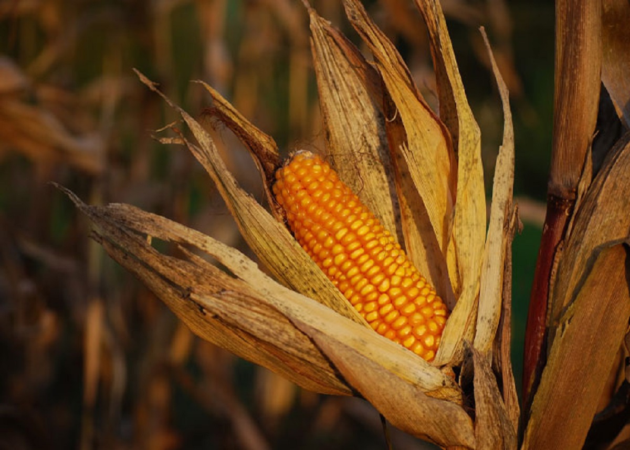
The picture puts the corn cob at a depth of 24.2 inches.
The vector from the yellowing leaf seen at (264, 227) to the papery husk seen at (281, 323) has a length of 2.8 inches.
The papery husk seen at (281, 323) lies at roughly 23.0 inches from the camera.
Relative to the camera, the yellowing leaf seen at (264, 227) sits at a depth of 24.6 inches.
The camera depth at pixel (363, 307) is 24.2 inches.
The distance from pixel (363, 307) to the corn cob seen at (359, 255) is 1.3 inches.
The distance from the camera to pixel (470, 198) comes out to 24.6 inches.
